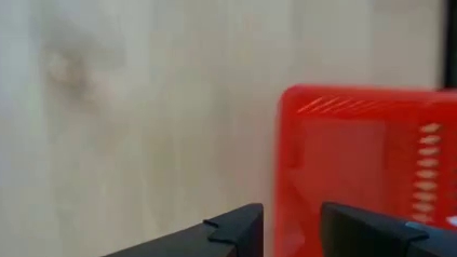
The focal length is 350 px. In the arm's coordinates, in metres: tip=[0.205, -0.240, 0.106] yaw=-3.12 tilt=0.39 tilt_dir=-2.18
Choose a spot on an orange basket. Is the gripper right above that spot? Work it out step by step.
Orange basket: pixel (388, 151)
Spot straight below the gripper: (229, 183)
Error right in the picture ≈ 0.105 m
Error up in the picture ≈ 0.019 m
Picture right, in the arm's axes = (cos(yaw), sin(yaw)) = (cos(-3.12), sin(-3.12)) = (-1.000, -0.022)
Picture up, in the arm's axes = (-sin(yaw), cos(yaw)) = (0.022, -1.000)
Move = error right · picture right + error up · picture up = 0.105 · (-1.000, -0.022) + 0.019 · (0.022, -1.000) = (-0.105, -0.021) m
Goal = tip + move = (0.205, -0.240) + (-0.105, -0.021) = (0.100, -0.261) m
Distance to move = √((-0.105)² + (-0.021)²) = 0.107 m
Lined up (within 0.02 m)? 0.107 ≥ 0.02, so no
